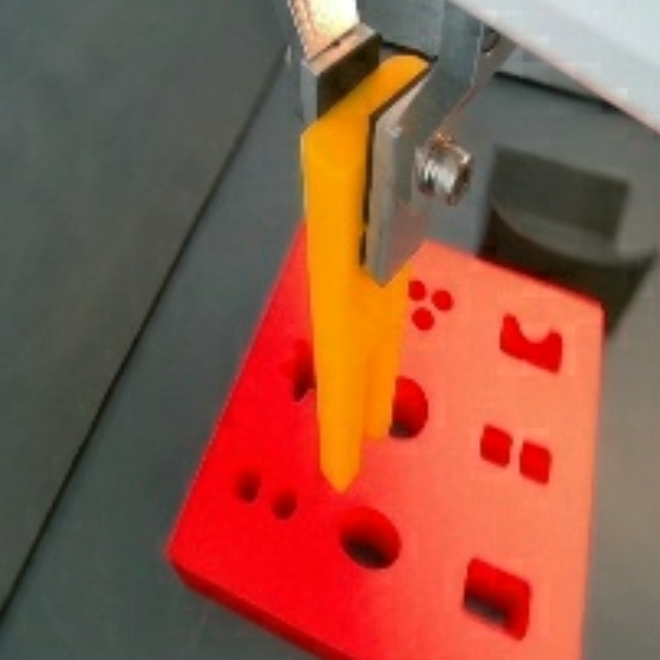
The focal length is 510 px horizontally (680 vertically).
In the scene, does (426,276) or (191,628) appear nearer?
(191,628)

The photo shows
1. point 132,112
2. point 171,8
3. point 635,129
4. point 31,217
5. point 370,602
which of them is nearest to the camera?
point 370,602

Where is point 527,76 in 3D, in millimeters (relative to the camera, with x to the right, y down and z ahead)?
(216, -207, 554)

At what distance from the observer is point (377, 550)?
333mm

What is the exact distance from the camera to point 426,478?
314mm

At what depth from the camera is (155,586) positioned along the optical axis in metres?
0.334

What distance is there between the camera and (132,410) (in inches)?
15.35

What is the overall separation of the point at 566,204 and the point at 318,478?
11.88 inches

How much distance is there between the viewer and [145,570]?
33.8cm

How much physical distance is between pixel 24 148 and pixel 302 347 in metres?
0.225

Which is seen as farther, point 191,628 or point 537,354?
point 537,354

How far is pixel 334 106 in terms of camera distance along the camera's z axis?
0.127 m

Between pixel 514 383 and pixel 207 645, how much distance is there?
23.5 centimetres

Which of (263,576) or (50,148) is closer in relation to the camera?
(263,576)

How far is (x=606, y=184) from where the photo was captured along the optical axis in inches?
17.41

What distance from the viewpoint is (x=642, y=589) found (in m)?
0.331

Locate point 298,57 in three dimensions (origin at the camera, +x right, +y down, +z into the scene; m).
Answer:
(-0.007, -0.048, 0.121)

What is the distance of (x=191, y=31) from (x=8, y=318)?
26.1 centimetres

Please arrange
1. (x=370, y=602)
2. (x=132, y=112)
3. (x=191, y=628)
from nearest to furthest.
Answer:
1. (x=370, y=602)
2. (x=191, y=628)
3. (x=132, y=112)

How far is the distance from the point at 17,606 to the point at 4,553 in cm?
2.7

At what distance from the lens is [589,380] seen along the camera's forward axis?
1.123 ft

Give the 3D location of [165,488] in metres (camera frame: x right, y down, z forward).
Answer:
(-0.117, 0.085, 0.363)

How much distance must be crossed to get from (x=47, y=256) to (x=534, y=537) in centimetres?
35.5
